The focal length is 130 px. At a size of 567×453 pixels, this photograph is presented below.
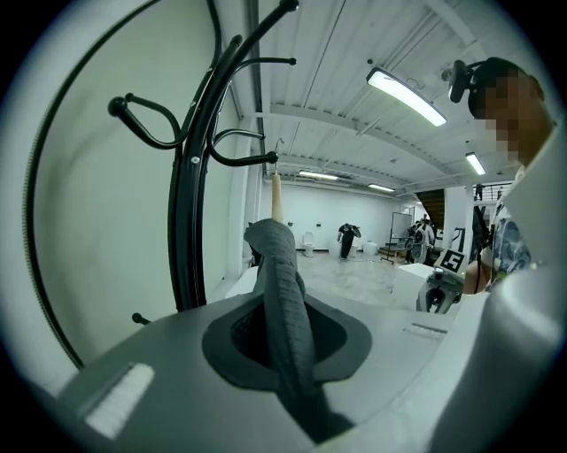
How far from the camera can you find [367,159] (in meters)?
2.584

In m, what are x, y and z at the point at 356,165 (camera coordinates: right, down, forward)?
(1.859, -1.543, 3.009)

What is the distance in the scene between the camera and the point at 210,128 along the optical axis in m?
0.158

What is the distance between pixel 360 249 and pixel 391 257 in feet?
3.746

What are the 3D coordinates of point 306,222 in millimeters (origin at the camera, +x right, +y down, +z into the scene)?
(760, -114, 4353)

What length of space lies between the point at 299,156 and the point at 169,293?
3.259 metres

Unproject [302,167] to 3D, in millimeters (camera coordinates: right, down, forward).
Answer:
(493, -1549, 3352)

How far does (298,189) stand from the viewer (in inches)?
165.54

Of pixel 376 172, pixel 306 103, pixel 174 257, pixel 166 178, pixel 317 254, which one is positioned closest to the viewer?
pixel 174 257

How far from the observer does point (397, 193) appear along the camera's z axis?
3973mm

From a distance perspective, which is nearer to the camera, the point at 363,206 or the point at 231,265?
the point at 231,265

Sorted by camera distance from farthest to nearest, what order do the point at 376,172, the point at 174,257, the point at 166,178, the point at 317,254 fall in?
the point at 317,254 → the point at 376,172 → the point at 166,178 → the point at 174,257

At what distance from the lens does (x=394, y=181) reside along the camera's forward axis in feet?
10.538

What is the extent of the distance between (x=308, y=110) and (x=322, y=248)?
3.961 metres

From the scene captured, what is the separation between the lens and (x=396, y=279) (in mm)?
1702

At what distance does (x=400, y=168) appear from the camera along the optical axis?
2.590m

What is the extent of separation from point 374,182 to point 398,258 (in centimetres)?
261.8

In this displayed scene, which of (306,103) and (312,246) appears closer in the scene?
(306,103)

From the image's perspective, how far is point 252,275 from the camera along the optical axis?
160.1cm

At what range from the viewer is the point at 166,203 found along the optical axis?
20.51 inches

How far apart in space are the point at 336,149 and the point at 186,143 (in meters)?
2.956

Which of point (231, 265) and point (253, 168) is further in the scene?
point (253, 168)

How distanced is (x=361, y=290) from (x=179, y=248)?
2.701m
